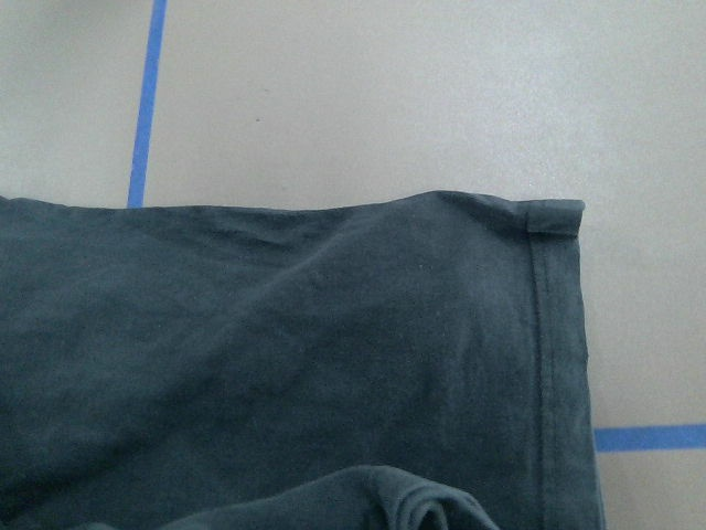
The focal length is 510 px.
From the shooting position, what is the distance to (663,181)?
258 mm

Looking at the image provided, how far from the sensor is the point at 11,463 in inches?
9.51

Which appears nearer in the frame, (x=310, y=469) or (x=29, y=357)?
(x=310, y=469)

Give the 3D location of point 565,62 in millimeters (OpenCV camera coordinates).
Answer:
(120, -114, 289)

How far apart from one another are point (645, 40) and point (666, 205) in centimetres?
10.3

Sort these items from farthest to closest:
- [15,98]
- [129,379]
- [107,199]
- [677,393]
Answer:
[15,98], [107,199], [129,379], [677,393]

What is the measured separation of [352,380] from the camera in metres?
0.239

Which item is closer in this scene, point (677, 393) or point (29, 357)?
point (677, 393)

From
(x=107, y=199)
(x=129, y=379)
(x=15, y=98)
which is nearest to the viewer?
(x=129, y=379)

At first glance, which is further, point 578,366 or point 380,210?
point 380,210

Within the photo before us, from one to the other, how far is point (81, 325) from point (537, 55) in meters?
0.292

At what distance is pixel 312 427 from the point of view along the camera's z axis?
235 millimetres

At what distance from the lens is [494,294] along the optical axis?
244 millimetres

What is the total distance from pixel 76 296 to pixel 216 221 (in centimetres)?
8.4

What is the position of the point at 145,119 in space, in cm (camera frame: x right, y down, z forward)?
(-13.0, -8.9, 31.7)

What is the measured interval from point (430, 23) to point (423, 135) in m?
0.079

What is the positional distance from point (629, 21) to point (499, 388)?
22.6 centimetres

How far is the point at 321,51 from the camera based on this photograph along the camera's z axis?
31.6 cm

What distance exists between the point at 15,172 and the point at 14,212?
31 mm

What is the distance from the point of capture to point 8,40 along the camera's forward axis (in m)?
0.359

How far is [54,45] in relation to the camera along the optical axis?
0.350 metres

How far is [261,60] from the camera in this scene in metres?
0.320

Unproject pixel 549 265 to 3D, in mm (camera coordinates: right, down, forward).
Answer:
(95, 1, 249)
